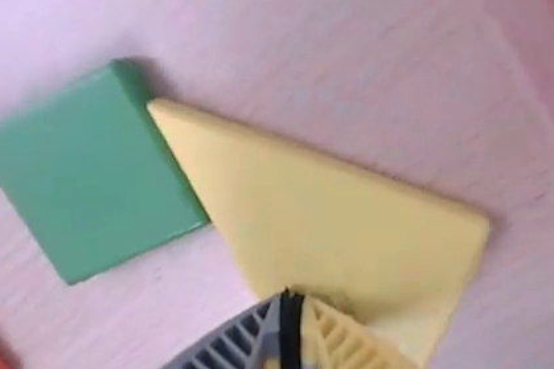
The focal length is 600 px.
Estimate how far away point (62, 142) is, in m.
0.12
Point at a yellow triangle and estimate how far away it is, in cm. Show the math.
Pixel: (314, 224)
Endpoints: (188, 178), (461, 293)
Apparent span = sqrt((461 - 188)^2 + (293 - 178)^2) = 296 px
True span ≈ 6.1 cm
Distance = focal length * true span / apparent span = 600 * 6.1 / 296 = 12.4 cm
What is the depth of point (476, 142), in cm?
11.4
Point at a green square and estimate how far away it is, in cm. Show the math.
Pixel: (85, 164)
Endpoints: (51, 98), (130, 256)
Apparent span = sqrt((130 - 51)^2 + (256 - 98)^2) = 177 px
True span ≈ 3.5 cm
Distance = focal length * true span / apparent span = 600 * 3.5 / 177 = 11.9 cm
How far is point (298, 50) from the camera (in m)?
0.11
